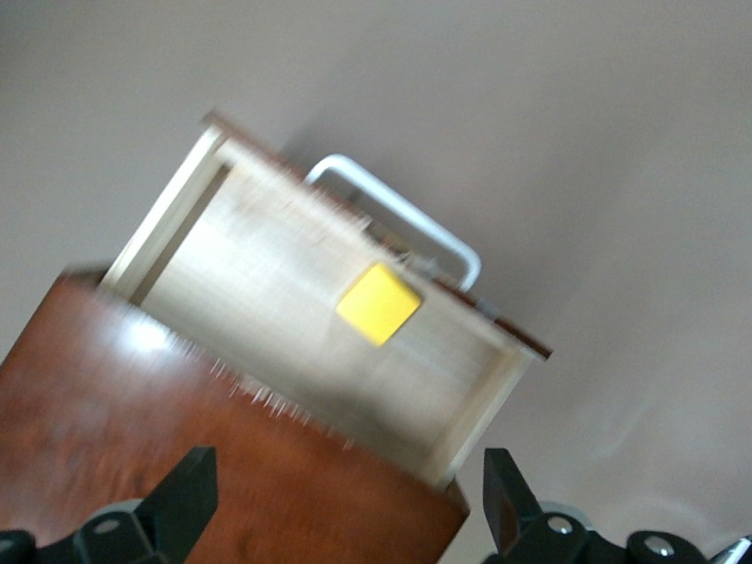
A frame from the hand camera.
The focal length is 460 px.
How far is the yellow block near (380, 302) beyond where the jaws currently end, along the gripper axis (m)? 0.211 metres
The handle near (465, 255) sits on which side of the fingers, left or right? right
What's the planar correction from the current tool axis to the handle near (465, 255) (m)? right 0.088 metres, up 0.069 metres
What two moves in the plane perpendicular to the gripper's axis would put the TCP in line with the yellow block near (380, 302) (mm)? right 10 millimetres, up 31 millimetres
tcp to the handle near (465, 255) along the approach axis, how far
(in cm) 25.4 centimetres
